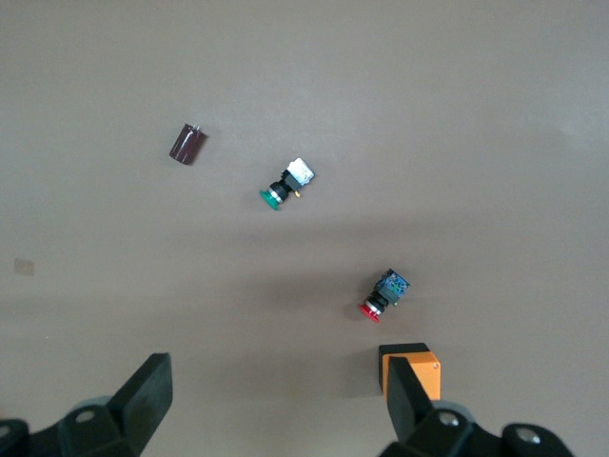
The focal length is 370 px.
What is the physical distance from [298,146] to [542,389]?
56.5cm

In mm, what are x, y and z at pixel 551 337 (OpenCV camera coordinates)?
(397, 175, 593)

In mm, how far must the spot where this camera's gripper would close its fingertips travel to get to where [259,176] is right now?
408

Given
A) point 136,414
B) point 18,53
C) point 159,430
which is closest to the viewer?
point 136,414

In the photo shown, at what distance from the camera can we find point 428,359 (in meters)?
0.538

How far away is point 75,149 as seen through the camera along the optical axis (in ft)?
1.744

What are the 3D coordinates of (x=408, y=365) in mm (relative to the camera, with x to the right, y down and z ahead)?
(38, 50, 136)

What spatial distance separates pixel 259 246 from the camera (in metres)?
0.560

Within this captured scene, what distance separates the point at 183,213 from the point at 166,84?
0.610 feet

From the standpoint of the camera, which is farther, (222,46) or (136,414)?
(222,46)

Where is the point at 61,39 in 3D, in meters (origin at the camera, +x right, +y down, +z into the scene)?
(-0.342, -0.266, 0.509)

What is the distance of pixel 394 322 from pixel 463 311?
11.2 cm

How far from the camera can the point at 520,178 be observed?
1.812 ft

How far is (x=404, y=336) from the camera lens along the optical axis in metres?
0.588

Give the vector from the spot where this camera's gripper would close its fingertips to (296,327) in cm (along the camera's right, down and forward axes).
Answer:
(-0.6, 9.3, 41.8)

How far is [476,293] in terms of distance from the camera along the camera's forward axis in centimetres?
57.9

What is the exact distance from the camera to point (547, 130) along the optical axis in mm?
542

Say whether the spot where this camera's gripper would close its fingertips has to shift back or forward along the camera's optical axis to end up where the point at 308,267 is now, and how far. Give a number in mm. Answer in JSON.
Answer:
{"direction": "forward", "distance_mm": 403}

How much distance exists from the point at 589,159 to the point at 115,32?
71.5 centimetres

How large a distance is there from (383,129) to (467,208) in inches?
6.91

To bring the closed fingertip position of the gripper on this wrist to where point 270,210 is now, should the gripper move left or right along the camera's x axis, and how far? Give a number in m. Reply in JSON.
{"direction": "left", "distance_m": 0.043}

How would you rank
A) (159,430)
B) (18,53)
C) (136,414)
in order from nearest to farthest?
(136,414)
(18,53)
(159,430)

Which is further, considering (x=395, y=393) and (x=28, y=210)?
(x=28, y=210)

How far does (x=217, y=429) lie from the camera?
1.991ft

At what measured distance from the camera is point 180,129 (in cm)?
53.1

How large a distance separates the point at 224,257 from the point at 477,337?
42.3cm

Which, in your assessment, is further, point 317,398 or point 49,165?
point 317,398
